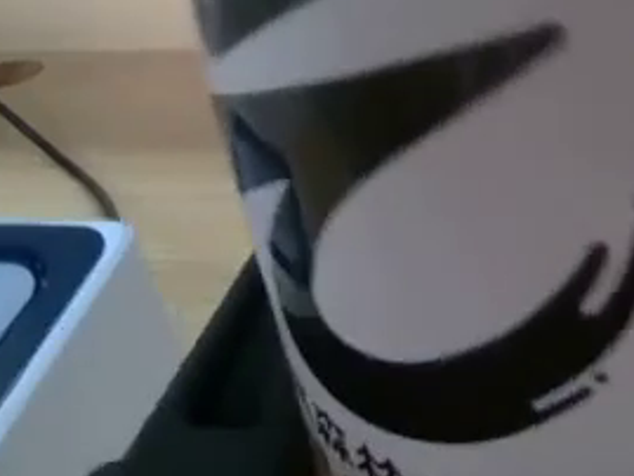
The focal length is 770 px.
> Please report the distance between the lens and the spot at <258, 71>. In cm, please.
Its depth is about 5.8 centimeters.
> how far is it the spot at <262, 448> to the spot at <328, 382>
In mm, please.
Estimated: 15 millimeters.
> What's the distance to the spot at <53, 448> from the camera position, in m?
Depth: 0.168 meters.
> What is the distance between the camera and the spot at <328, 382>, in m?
The depth is 0.072 meters.
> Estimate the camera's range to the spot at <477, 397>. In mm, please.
About 63 millimeters.
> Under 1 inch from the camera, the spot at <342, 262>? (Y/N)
N
